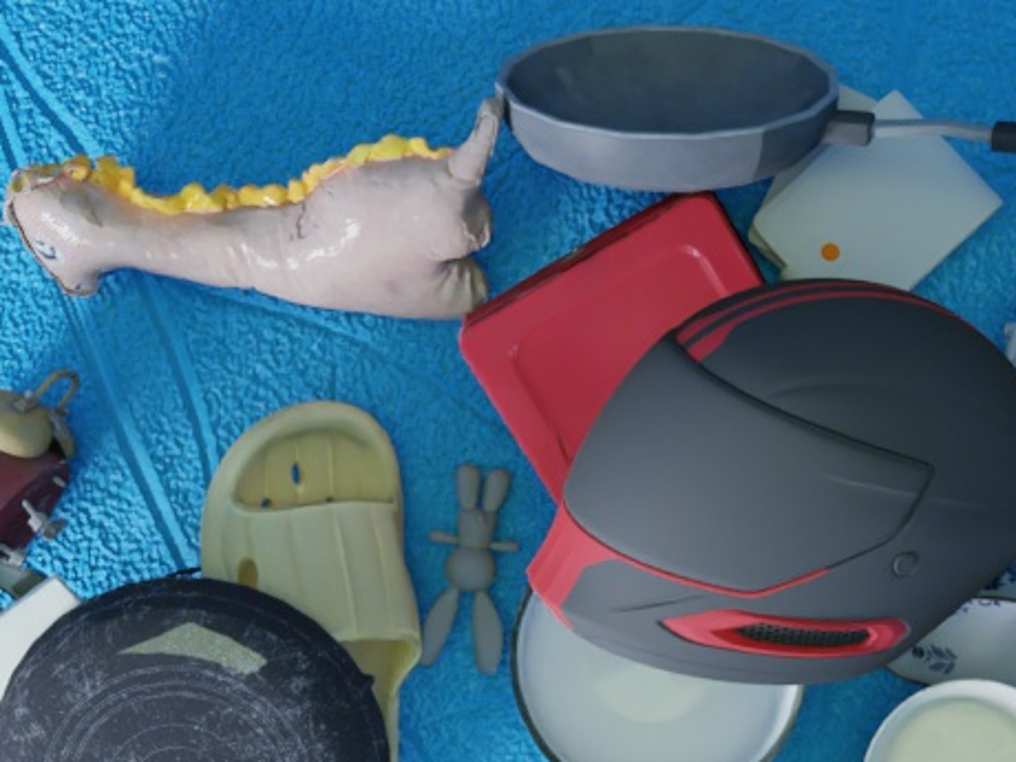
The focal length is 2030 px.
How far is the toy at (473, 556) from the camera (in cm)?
110.0
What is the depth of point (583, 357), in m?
1.01
